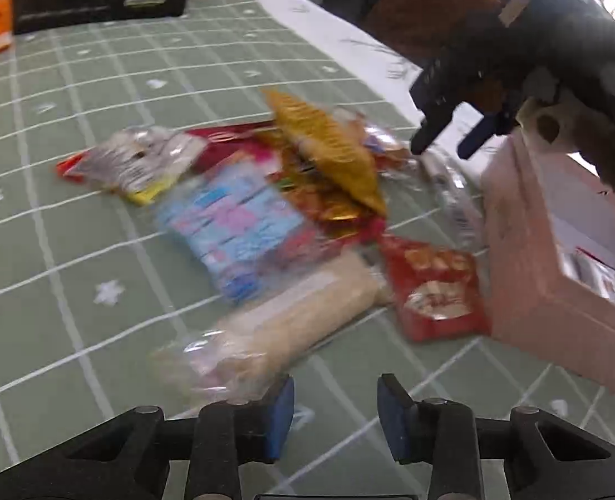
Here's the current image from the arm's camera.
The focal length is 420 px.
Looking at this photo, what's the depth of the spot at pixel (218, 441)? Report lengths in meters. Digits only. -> 0.078
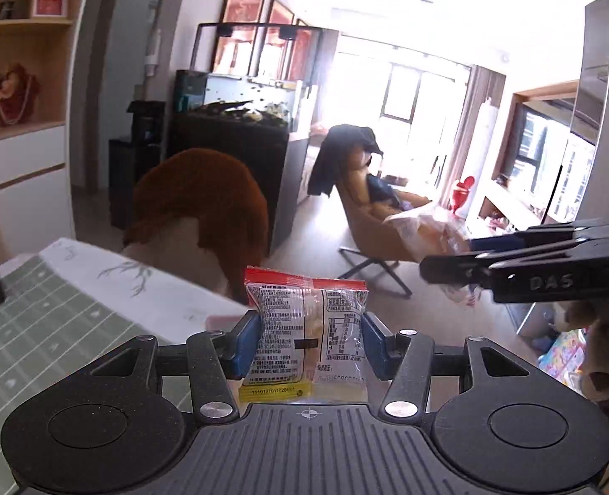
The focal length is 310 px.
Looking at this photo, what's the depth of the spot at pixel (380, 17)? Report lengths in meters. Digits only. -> 3.523
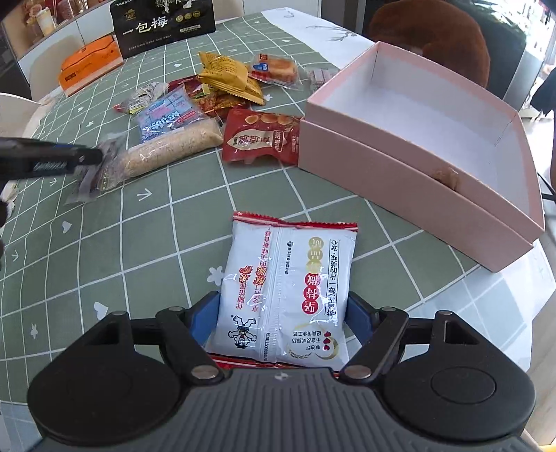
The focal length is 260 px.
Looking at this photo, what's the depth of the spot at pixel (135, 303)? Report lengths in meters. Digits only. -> 0.164
